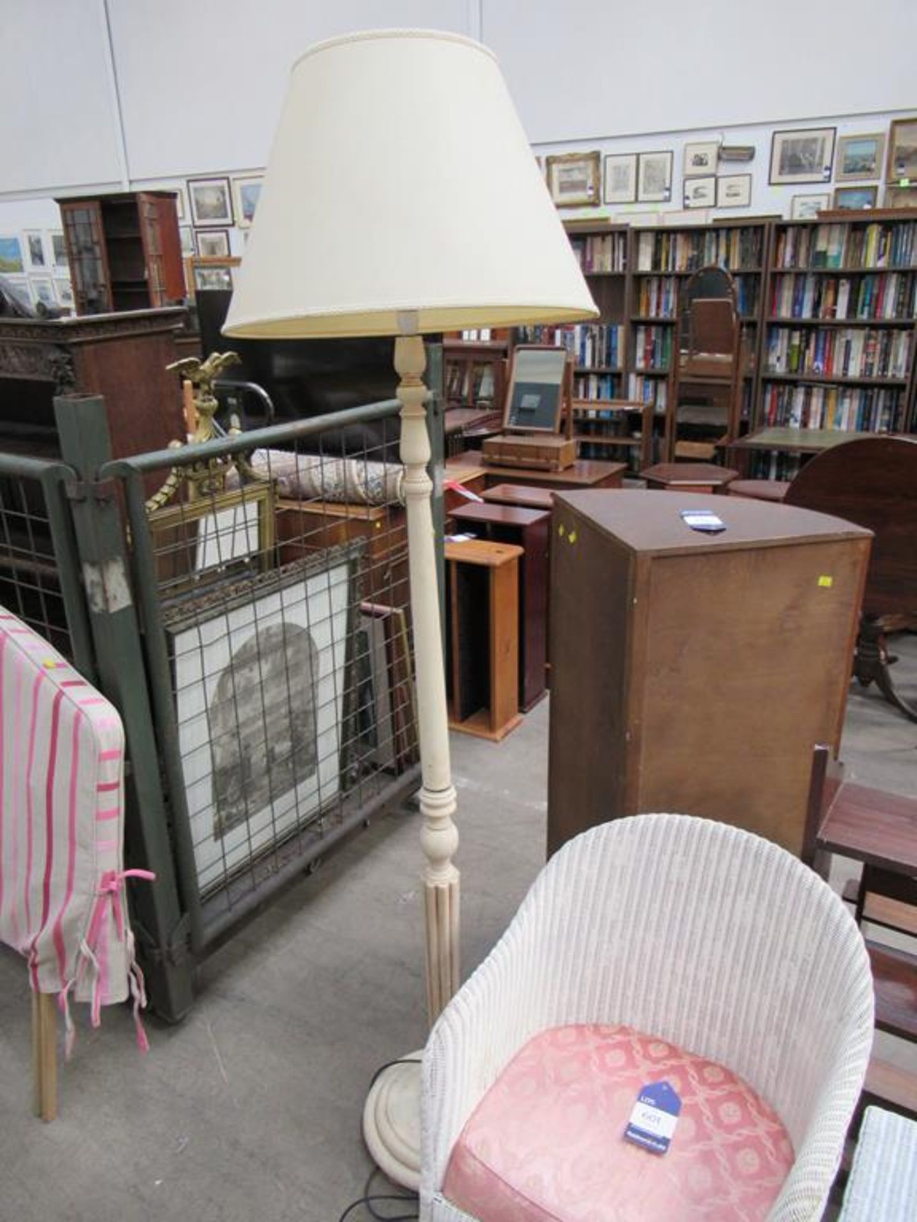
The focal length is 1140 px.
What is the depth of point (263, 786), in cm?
265.2
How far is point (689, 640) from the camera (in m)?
1.992
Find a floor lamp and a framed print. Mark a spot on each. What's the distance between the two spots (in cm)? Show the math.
Floor lamp: at (404, 269), depth ≈ 148.6 cm
Framed print: at (262, 708), depth ≈ 259.6 cm
Gap across the image ≈ 76.6 cm
Depth gap = 259.6 - 148.6 = 111.0 cm
Total distance = √(gap across the image² + depth gap²) = √(76.6² + 111.0²) = 134.9 cm
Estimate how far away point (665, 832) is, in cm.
194.3
